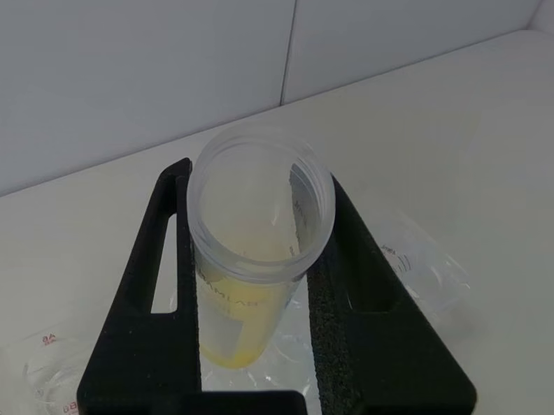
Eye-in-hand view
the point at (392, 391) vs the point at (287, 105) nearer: the point at (392, 391)
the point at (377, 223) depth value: 15.2 in
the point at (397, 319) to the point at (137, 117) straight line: 13.5 in
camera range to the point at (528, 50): 24.1 in
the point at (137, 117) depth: 14.9 in
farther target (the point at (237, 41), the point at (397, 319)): the point at (237, 41)
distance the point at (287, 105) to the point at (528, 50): 13.6 in
